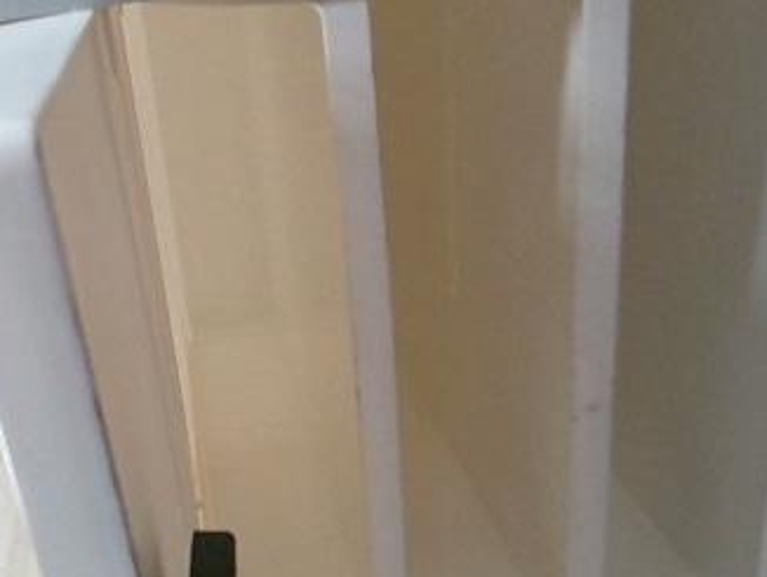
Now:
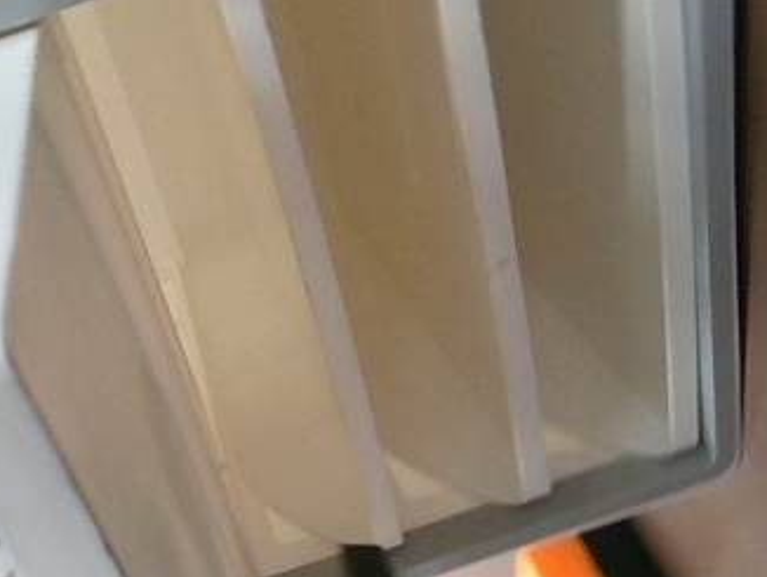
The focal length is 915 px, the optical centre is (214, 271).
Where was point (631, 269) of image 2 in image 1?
[727, 436]
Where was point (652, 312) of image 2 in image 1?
[749, 491]
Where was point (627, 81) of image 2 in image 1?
[765, 216]
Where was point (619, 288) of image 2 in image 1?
[705, 455]
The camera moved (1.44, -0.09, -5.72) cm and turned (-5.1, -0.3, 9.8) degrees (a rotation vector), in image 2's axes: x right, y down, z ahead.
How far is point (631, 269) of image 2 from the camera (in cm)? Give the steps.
In image 1: (727, 436)
Lens distortion: small
Corrected for the turn = (727, 436) rotated by (5.1, 0.3, -9.8) degrees = (743, 265)
Parallax in x = 743 − 631 = 112 px
Pixels from centre = 743 − 214 = 529 px
Depth = (focal length × move right − pixels from centre × move ahead) ÷ parallax = (915 × 1.44 − 529 × (-5.72)) ÷ 112 = (1317.6 − (-3025.88)) ÷ 112 = 4343.48 ÷ 112 = 38.8 cm
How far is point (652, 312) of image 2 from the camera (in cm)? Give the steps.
In image 1: (749, 491)
Lens distortion: small
Corrected for the turn = (749, 491) rotated by (5.1, 0.3, -9.8) degrees = (771, 314)
Parallax in x = 771 − 652 = 119 px
Pixels from centre = 771 − 214 = 557 px
Depth = (focal length × move right − pixels from centre × move ahead) ÷ parallax = (915 × 1.44 − 557 × (-5.72)) ÷ 119 = (1317.6 − (-3186.04)) ÷ 119 = 4503.64 ÷ 119 = 37.8 cm
